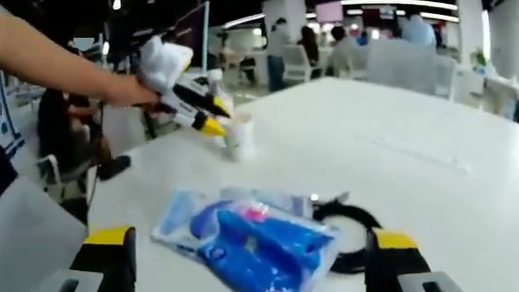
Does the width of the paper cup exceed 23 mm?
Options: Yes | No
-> Yes
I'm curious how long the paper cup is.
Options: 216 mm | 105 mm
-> 105 mm
